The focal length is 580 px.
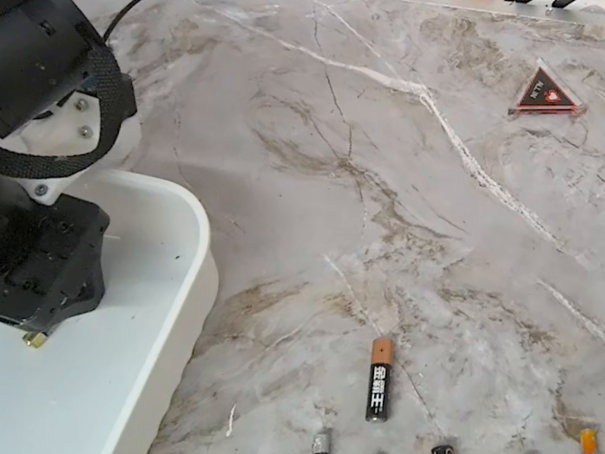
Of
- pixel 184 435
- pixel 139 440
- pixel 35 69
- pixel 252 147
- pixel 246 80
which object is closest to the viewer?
pixel 35 69

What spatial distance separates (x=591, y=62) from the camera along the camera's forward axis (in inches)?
19.62

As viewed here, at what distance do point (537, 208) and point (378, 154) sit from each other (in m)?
0.138

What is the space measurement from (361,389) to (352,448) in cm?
3.4

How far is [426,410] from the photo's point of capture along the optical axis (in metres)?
0.378

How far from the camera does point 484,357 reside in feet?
1.266

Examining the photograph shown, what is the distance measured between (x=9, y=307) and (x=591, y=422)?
0.331 meters

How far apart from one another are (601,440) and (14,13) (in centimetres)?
37.1

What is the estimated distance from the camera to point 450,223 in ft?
1.449

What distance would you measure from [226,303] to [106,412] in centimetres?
8.9

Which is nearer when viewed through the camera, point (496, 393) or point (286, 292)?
point (496, 393)

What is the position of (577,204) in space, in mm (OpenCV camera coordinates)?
(217, -16, 428)

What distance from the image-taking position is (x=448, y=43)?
21.20 inches

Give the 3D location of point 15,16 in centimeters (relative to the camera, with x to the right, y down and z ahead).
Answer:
(-11.1, -8.2, 28.5)

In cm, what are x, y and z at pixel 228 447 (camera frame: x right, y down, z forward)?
(-3.8, 12.4, 39.5)

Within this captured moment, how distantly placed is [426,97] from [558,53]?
0.139 m

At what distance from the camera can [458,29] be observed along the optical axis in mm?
547

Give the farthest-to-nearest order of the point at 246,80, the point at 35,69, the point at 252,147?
the point at 246,80 → the point at 252,147 → the point at 35,69

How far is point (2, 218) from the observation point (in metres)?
0.335

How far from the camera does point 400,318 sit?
41.2 cm

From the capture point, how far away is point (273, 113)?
1.727 feet

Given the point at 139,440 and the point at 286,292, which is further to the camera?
the point at 286,292
